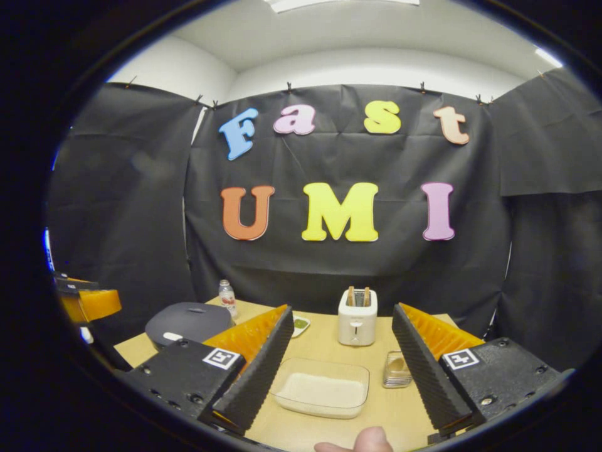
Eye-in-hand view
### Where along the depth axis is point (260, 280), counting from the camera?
Around 99.9 centimeters.

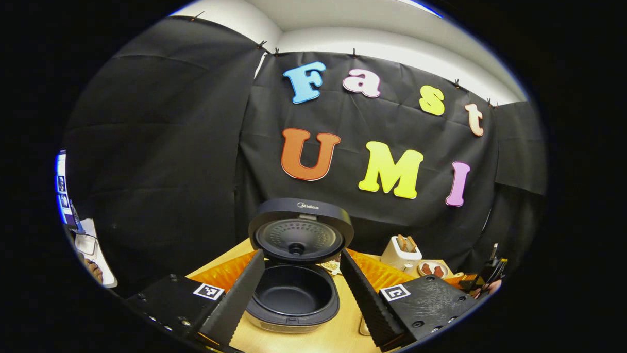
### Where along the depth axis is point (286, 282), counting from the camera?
Around 37.2 centimeters.

